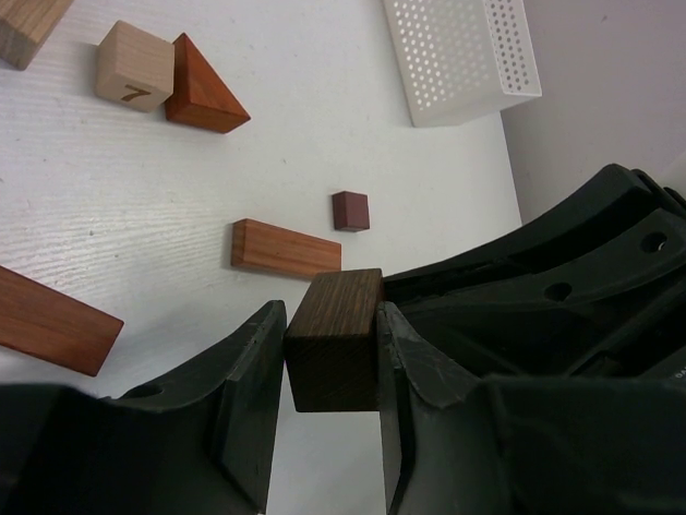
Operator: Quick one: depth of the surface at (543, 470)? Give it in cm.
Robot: About 3.0 cm.
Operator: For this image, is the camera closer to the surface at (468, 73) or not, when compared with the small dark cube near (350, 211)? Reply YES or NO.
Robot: NO.
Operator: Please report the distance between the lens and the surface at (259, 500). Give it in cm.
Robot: Roughly 10.3 cm.
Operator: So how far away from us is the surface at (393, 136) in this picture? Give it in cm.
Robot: The camera is 42.5 cm from the surface at (393, 136).
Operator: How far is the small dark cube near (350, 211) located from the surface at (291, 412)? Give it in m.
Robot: About 0.160 m, straight-line.
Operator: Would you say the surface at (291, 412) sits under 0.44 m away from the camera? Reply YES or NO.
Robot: YES.
